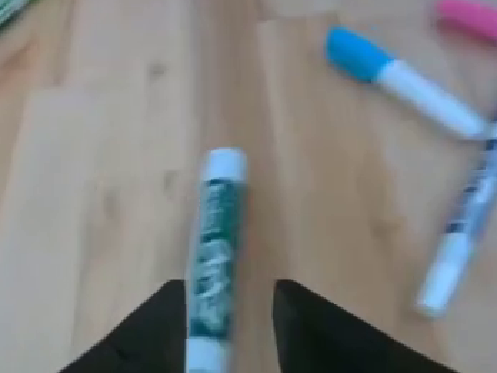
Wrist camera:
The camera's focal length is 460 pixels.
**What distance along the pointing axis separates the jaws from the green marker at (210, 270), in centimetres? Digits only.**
5.1

